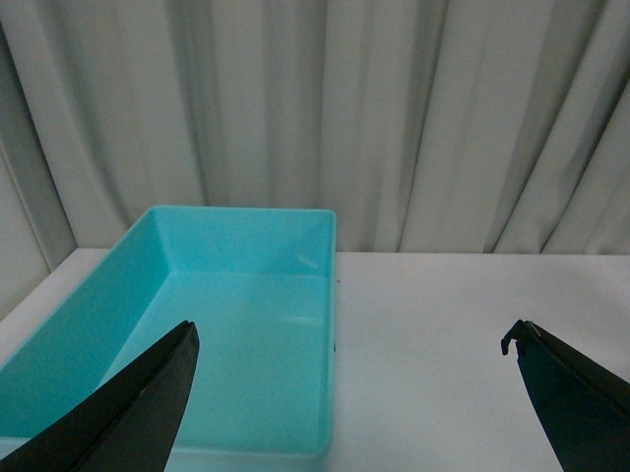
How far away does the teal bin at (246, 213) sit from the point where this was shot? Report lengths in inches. approx. 19.7 inches
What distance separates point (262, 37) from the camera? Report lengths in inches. approx. 17.1 inches
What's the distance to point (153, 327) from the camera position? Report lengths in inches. approx. 18.1 inches
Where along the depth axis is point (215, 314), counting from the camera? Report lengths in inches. approx. 18.9 inches
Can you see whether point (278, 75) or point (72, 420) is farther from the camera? point (278, 75)
